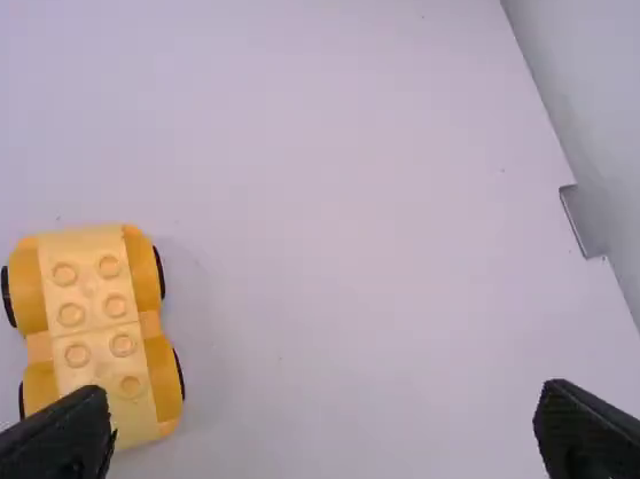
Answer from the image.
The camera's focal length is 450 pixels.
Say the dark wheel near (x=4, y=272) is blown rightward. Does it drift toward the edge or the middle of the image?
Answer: the middle
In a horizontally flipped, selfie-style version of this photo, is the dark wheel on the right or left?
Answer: right
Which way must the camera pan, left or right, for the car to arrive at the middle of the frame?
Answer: left
